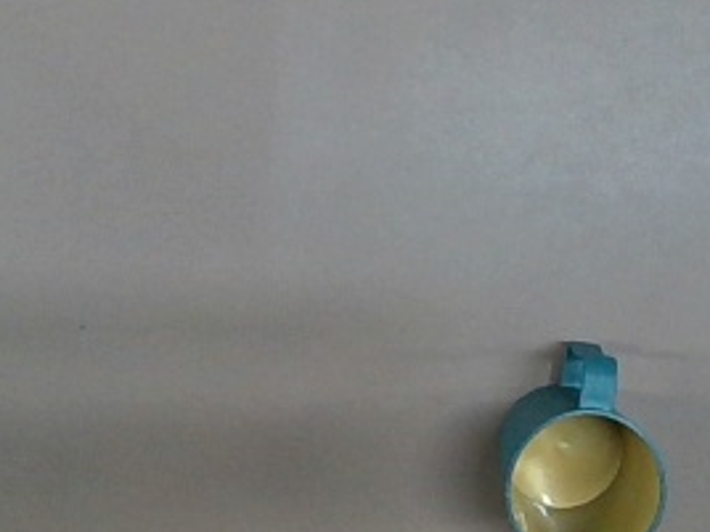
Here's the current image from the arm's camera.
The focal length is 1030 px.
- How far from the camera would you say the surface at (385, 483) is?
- ~61.4 cm
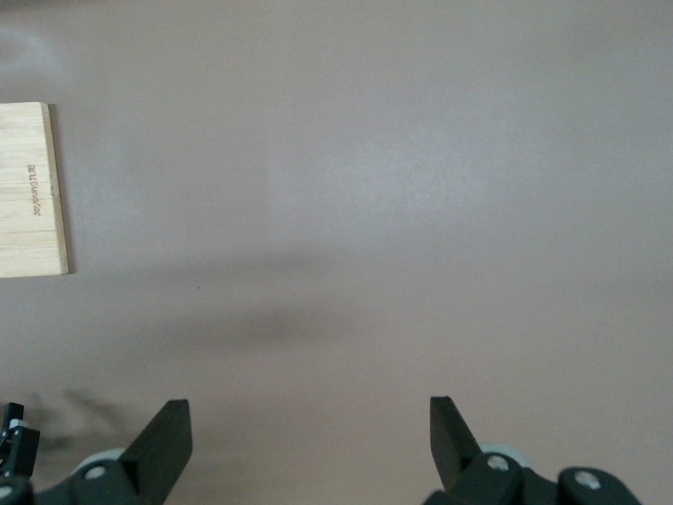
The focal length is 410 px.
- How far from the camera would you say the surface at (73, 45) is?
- ~54.7 cm
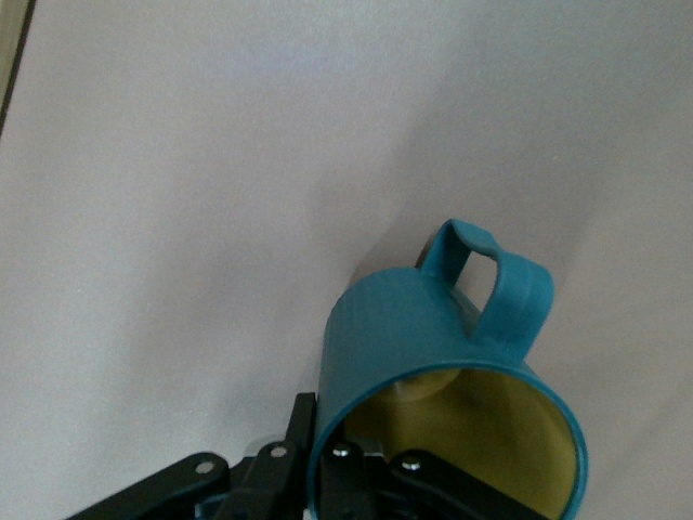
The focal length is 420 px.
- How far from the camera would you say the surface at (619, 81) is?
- ~18.1 cm
